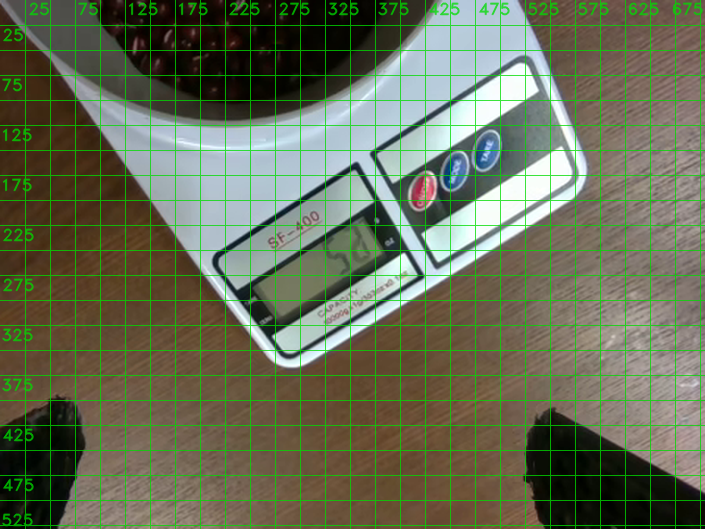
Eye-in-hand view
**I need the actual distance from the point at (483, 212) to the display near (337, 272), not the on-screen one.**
Around 6.4 cm, point to point.

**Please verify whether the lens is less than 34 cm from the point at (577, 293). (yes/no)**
Yes.

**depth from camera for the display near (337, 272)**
It's roughly 19.4 cm from the lens.

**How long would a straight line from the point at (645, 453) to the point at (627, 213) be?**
About 12.3 cm.

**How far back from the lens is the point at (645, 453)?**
I'd say 24.9 cm.

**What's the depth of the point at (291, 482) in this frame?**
Approximately 23.2 cm.

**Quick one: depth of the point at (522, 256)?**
It's about 22.0 cm away.

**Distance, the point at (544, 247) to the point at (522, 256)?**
approx 1.1 cm

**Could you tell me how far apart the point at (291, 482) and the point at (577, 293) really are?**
They're about 16.3 cm apart.

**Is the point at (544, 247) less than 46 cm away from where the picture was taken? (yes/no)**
Yes.

